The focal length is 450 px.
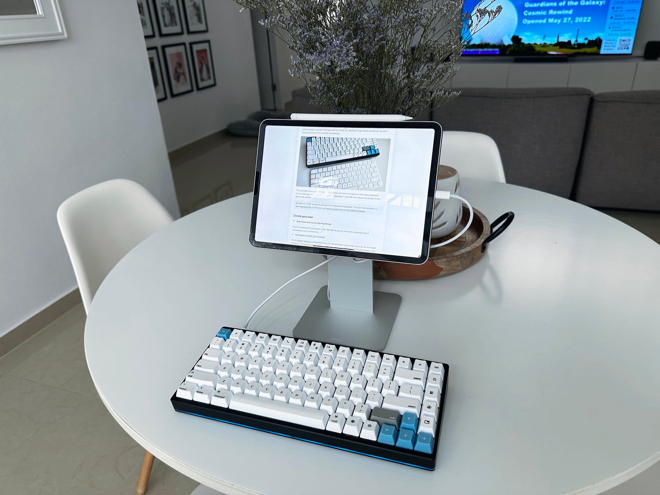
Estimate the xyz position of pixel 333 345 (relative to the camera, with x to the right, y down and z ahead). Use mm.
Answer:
(5, 147, 678)

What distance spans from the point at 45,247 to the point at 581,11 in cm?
527

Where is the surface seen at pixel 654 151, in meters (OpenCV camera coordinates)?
(1.80, -0.53, 2.51)

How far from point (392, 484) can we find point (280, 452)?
0.14 m

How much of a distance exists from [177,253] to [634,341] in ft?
3.03

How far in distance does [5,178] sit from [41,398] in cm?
89

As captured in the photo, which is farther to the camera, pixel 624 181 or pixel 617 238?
pixel 624 181

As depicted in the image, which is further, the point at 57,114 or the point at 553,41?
the point at 553,41

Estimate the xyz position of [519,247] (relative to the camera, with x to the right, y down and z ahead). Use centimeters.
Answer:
(42, 0, 100)

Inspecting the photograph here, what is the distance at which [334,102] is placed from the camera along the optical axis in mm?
1058

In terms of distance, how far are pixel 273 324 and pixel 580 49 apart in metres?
5.38

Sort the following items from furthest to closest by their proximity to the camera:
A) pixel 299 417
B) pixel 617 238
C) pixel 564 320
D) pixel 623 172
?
1. pixel 623 172
2. pixel 617 238
3. pixel 564 320
4. pixel 299 417

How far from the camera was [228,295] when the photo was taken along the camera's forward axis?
2.94ft

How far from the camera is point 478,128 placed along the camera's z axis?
2691 mm

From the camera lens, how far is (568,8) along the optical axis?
4.69m

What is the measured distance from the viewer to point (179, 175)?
3.97 meters

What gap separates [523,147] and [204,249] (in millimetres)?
2251

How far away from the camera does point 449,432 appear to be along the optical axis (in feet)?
1.91

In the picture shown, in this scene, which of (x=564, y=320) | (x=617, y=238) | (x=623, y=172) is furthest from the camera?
(x=623, y=172)

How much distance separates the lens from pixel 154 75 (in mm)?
4109

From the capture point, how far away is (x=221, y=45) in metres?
4.93

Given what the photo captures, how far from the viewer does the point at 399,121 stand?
70cm

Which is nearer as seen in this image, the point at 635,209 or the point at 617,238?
the point at 617,238
